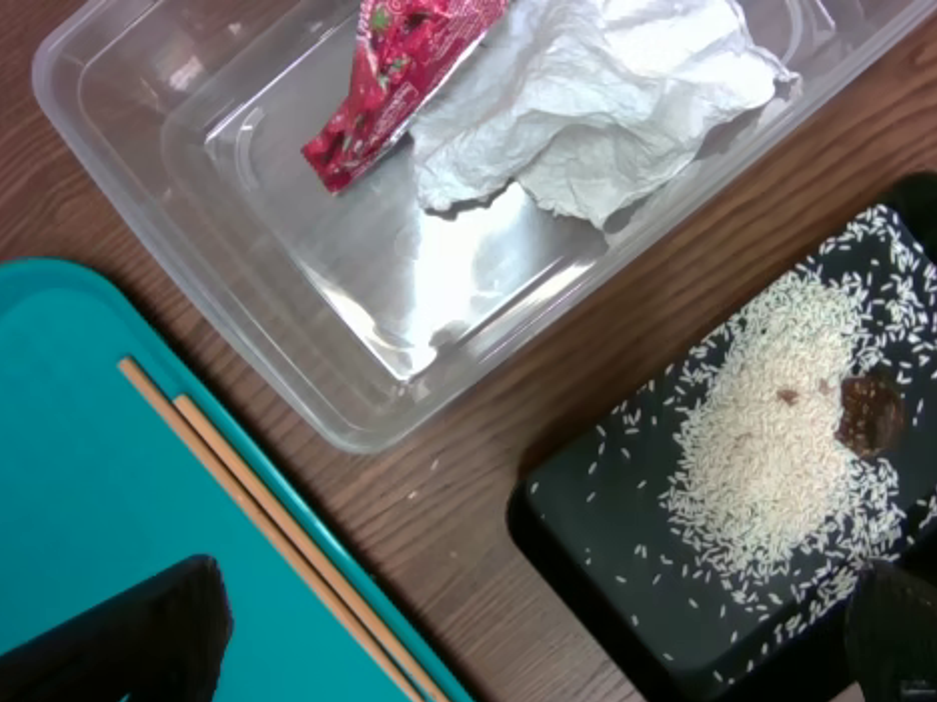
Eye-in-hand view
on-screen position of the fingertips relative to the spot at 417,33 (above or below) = below
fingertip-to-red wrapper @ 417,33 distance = 26.5 cm
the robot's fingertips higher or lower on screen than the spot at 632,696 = higher
